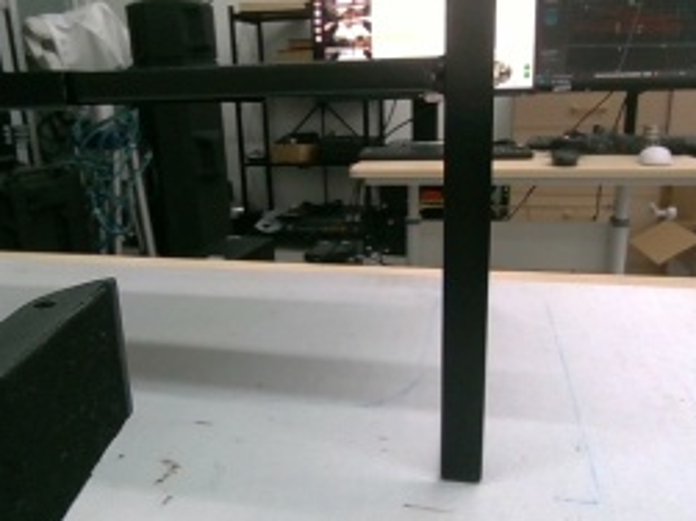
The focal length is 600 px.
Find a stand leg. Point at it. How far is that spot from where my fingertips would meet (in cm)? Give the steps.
Where the fingertips would meet: pixel (404, 310), depth ≈ 11.2 cm
Stand leg: pixel (467, 212), depth ≈ 19.1 cm
Ahead = object depth − fingertip depth = 19.1 − 11.2 = 7.9 cm
Right of the fingertips ≈ 2.6 cm
Down from the fingertips ≈ -2.5 cm
Straight-line distance = √(ahead² + right² + down²) = √(7.9² + 2.6² + (-2.5)²) = 8.7 cm
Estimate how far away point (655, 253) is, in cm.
218.5
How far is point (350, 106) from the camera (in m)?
3.314
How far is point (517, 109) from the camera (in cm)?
237.5
